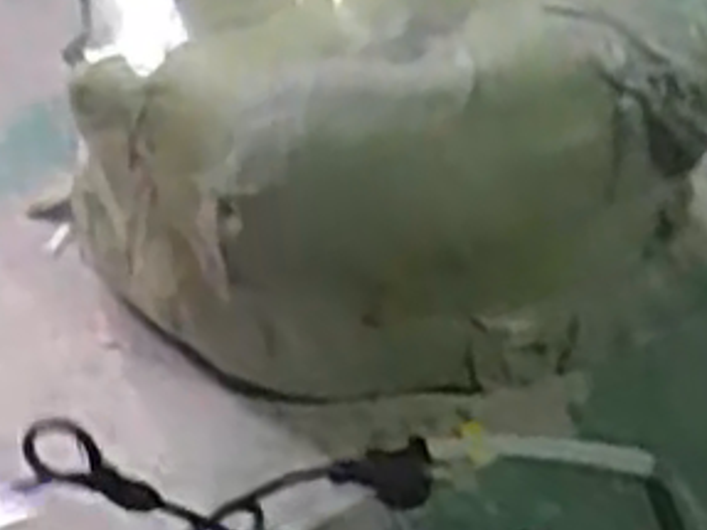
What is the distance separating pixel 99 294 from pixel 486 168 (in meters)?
0.250

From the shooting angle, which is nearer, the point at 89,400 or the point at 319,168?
the point at 319,168

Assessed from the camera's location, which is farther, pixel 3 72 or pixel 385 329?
pixel 3 72

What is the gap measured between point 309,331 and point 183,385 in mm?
90

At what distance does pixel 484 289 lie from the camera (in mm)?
743

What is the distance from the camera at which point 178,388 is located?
31.51 inches

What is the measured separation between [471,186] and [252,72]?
112 mm

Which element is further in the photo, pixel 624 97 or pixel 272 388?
pixel 272 388

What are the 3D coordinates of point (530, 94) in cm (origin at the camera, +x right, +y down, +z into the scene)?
(7.8, -7.5, 69.6)

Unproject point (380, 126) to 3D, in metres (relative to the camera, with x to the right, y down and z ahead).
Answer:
(0.012, -0.060, 0.680)

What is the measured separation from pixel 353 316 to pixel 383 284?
0.92 inches

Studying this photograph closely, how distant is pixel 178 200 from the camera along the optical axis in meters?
0.706

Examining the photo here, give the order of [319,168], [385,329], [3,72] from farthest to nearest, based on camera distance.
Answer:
[3,72]
[385,329]
[319,168]

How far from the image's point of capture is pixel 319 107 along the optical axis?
68.8 cm

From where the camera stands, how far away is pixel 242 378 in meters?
0.774

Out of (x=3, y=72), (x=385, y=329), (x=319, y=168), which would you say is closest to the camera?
(x=319, y=168)

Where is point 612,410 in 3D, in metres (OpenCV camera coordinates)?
(0.132, 0.074, 0.814)

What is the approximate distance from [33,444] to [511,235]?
0.785ft

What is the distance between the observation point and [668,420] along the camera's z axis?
0.814 m

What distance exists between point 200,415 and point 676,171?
10.38 inches

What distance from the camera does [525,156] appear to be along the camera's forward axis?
2.324 feet

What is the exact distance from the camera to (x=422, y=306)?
0.743m

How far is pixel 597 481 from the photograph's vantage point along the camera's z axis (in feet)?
2.490
